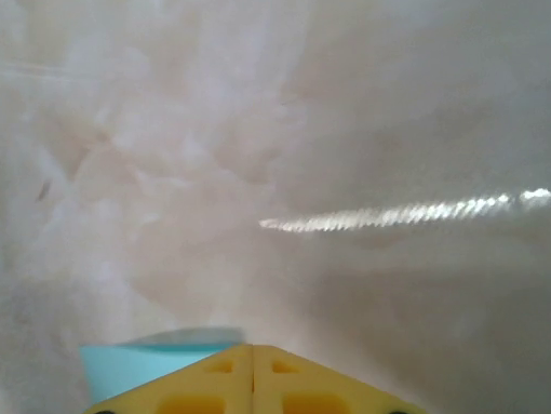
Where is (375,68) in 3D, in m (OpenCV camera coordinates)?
(0.021, -0.029, 0.089)

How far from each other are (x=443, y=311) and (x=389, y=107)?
43 mm

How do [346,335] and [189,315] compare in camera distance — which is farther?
[189,315]

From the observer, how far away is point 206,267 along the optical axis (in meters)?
0.123

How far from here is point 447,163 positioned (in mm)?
83

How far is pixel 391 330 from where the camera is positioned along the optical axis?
3.69 inches

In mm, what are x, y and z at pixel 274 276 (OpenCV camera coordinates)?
(0, 18, 109)

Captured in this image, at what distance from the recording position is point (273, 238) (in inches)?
4.26

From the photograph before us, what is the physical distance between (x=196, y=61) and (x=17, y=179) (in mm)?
118

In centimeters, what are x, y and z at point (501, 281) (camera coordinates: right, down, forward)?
(4.2, 1.4, 8.1)

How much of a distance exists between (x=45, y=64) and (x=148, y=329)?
10.8 cm

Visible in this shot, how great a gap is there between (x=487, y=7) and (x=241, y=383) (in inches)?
3.10

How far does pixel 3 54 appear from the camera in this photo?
176 millimetres

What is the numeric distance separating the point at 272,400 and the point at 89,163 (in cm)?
11.5

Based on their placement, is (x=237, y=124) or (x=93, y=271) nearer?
(x=237, y=124)

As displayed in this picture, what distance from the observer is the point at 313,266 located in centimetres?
10.3

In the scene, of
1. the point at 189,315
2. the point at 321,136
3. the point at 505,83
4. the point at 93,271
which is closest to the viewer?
the point at 505,83

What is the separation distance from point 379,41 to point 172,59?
0.061 meters

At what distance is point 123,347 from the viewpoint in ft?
0.494

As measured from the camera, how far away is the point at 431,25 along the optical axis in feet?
0.269

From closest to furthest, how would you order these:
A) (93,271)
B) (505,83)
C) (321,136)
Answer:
(505,83) < (321,136) < (93,271)

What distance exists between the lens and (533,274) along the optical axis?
78 mm

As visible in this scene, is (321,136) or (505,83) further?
(321,136)
